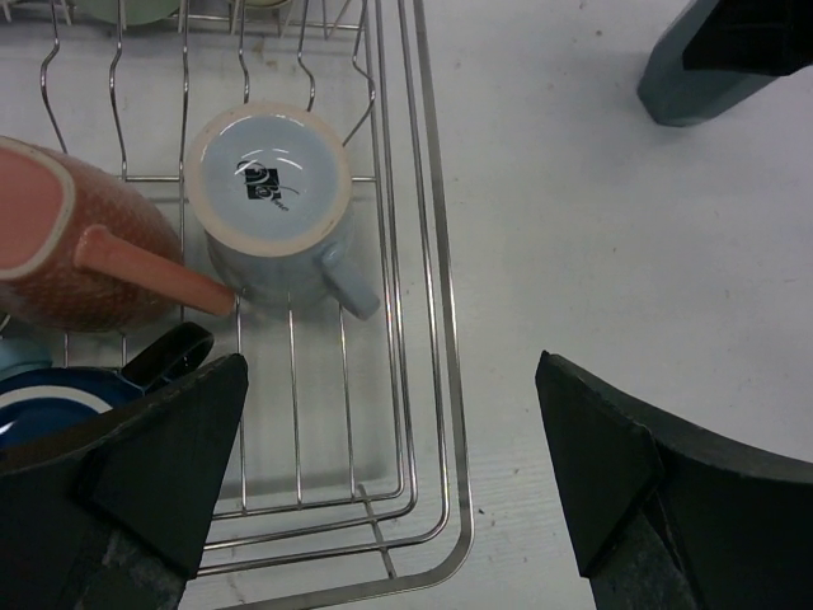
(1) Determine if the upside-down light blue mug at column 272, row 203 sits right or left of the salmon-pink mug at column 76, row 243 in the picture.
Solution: right
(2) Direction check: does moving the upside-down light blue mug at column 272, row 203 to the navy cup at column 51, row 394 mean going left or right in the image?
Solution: left
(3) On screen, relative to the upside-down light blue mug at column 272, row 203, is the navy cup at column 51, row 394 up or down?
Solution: down
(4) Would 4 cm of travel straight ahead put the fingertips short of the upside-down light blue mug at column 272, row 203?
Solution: yes
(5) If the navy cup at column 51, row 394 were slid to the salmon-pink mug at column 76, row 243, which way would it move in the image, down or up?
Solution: up
